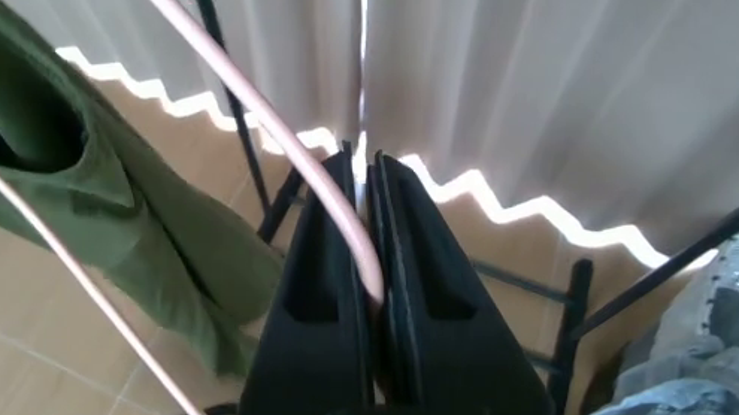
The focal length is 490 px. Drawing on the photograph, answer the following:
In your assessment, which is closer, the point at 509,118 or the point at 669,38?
the point at 669,38

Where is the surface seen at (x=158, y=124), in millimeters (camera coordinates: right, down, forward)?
(-574, -226, 1286)

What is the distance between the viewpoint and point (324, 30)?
2.941 feet

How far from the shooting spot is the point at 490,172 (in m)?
1.16

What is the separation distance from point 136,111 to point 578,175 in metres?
1.14

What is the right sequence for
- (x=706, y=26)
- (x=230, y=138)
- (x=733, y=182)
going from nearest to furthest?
(x=706, y=26) → (x=733, y=182) → (x=230, y=138)

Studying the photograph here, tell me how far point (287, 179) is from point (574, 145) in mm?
650

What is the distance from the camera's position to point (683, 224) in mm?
1119

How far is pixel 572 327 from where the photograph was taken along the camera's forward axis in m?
1.04

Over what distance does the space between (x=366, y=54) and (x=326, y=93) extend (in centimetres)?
16.3

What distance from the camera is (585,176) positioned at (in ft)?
3.57

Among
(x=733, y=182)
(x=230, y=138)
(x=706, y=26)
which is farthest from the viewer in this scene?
(x=230, y=138)

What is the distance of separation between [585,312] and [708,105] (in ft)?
1.51

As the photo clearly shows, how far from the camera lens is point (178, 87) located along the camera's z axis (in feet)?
3.93

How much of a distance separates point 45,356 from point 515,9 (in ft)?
3.82

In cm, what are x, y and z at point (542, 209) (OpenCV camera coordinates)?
(40.4, 0.5, 118.3)

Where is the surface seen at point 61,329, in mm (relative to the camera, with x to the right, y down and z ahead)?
(-691, 275, 1049)

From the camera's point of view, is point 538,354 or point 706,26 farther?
point 538,354

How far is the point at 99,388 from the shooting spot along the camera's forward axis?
99.9 cm

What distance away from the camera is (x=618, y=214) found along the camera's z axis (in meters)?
1.16

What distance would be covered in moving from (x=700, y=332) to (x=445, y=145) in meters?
0.62

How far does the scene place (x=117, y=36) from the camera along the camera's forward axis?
1.07 metres
